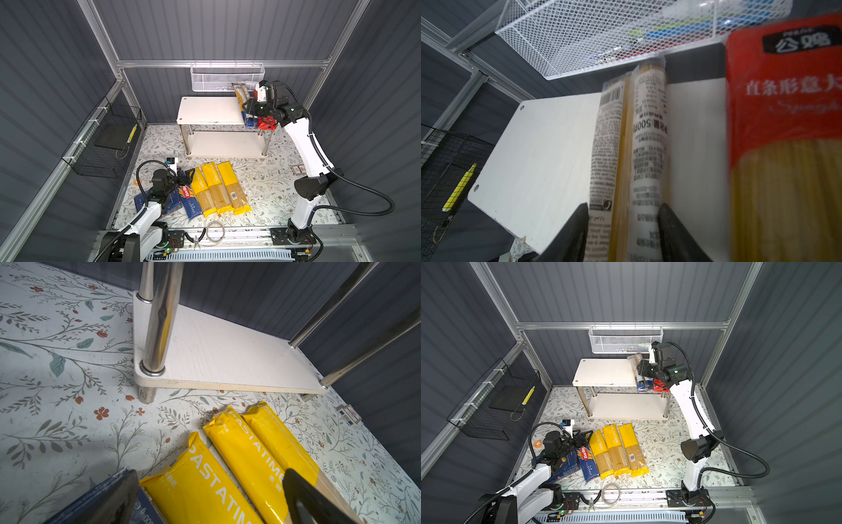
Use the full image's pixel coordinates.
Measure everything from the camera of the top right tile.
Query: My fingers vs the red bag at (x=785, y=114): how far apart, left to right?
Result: Best guess: 10.1 centimetres to the right.
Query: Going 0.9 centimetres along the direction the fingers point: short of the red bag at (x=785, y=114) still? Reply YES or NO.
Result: YES
